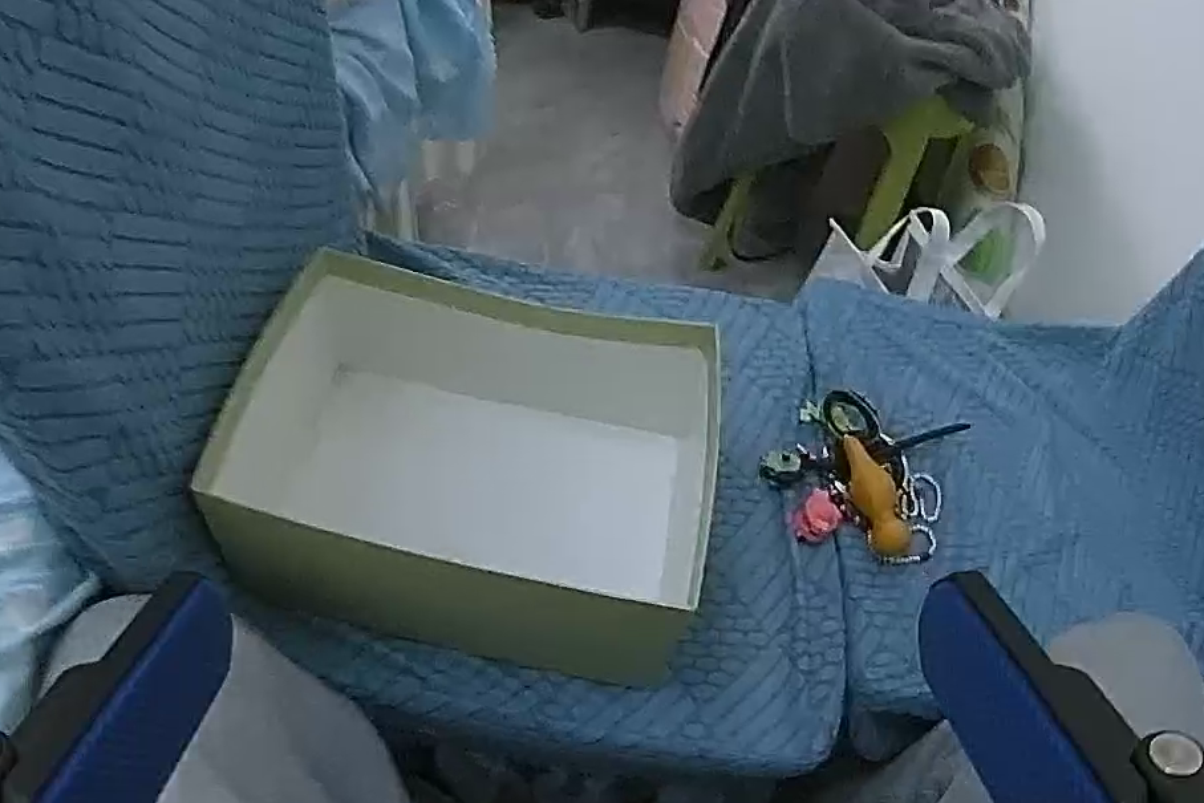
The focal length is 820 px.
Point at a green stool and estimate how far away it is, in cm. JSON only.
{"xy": [932, 122], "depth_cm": 91.2}
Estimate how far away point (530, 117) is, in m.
1.52
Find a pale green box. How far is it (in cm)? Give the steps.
Pixel: (424, 458)
Opposite edges: (425, 640), (493, 293)
Size in pixels = sqrt((493 - 425)^2 + (640 - 293)^2) = 354 px
Physical size ≈ 19.5 cm
Depth = focal length * physical size / size in pixels = 820 * 19.5 / 354 = 45.2 cm
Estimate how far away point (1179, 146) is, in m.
0.71
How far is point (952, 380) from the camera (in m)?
0.61
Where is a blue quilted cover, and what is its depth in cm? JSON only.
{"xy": [1176, 463], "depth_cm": 56.0}
